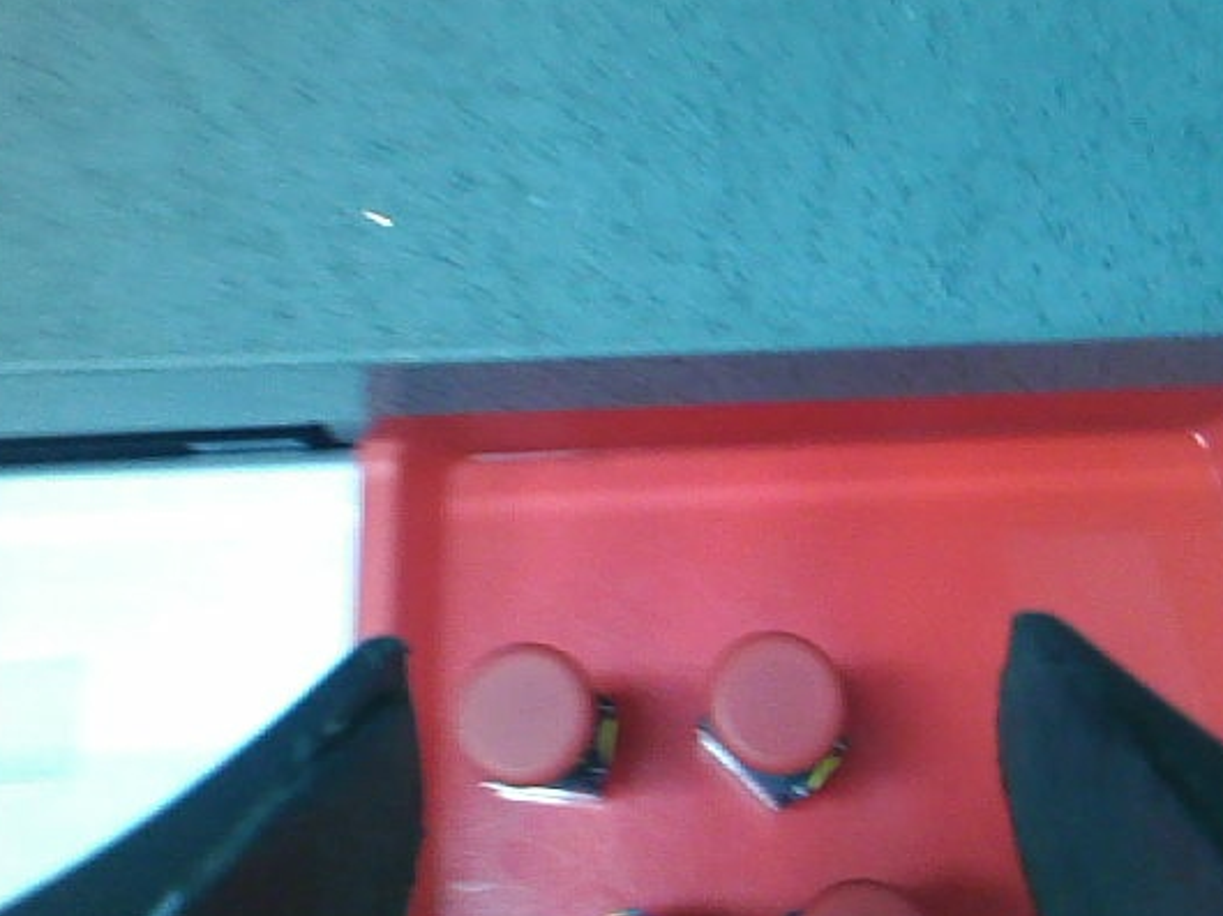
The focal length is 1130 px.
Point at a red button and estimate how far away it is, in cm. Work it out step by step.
Pixel: (527, 704)
Endpoints: (527, 644), (527, 785)
Apparent size = 785 - 644 = 141 px
Physical size ≈ 3.6 cm
Depth = focal length · physical size / apparent size = 1130 · 3.6 / 141 = 28.9 cm
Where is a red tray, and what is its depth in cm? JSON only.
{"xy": [635, 538], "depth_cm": 40.3}
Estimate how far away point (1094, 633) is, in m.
0.392
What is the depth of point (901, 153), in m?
0.360
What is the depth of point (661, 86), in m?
0.368
